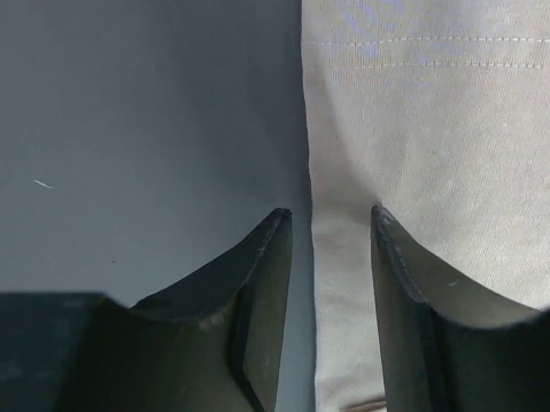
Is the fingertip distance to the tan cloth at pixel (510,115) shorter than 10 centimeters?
yes

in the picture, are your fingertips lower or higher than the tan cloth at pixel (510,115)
lower

